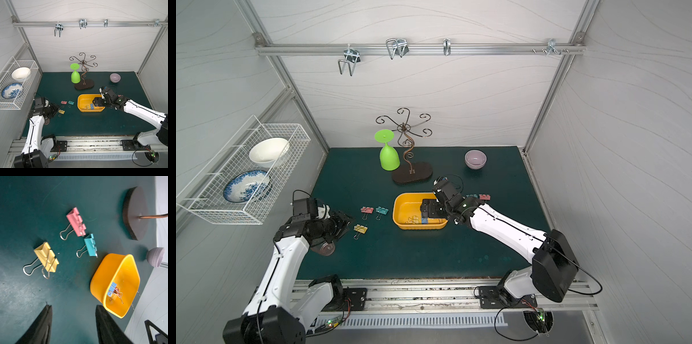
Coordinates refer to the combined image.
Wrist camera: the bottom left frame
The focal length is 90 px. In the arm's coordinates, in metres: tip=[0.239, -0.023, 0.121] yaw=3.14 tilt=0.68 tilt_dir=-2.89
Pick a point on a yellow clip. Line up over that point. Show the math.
Yellow clip: pixel (46, 256)
Where the gripper would land: (38, 270)
Offset right in the image: about 0.014 m
Offset up in the image: about 0.026 m
Image right, in the arm's axes = (cos(yaw), sin(yaw)) = (cos(3.14), sin(3.14)) = (-1.000, 0.002)
Image up, in the arm's axes = (-sin(yaw), cos(yaw)) = (-0.002, -1.000)
Move = offset right * image right + offset up * image up = 0.014 * (-1.000, 0.002) + 0.026 * (-0.002, -1.000) = (-0.014, -0.026) m
Target = tip + move = (0.239, -0.023) + (-0.014, -0.026) = (0.225, -0.049) m
Distance to move = sqrt((-0.014)^2 + (-0.026)^2) = 0.030 m
Lined up to begin with (within 0.02 m)? 0.030 >= 0.02, so no
